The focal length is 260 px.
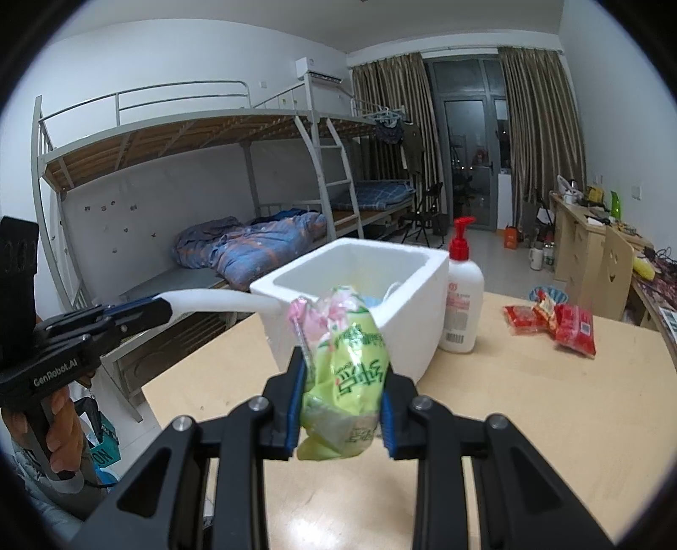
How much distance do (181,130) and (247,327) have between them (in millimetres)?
1518

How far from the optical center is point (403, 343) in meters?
0.232

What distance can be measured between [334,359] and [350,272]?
0.296 metres

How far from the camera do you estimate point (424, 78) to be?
2.603 m

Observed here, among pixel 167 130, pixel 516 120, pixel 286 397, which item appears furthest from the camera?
pixel 516 120

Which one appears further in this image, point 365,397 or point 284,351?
point 284,351

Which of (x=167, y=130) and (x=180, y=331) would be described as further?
(x=180, y=331)

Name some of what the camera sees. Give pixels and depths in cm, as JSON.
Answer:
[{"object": "green packet", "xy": [347, 359], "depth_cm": 9.7}, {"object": "box", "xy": [412, 317], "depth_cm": 23.4}, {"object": "red-pump lotion bottle", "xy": [461, 296], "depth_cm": 31.7}]

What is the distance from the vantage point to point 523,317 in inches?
14.52

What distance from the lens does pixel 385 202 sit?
3.018 meters

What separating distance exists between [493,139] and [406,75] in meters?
1.542

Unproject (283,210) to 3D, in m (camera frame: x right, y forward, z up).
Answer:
(-0.499, 2.228, 0.697)

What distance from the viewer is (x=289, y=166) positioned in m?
2.816

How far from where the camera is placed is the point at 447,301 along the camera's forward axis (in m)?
0.333

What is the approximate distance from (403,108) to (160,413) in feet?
12.899

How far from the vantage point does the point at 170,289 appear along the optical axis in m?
1.484

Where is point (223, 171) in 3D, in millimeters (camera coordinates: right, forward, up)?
(-1143, 2189, 1151)

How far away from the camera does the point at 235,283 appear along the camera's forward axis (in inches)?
55.04
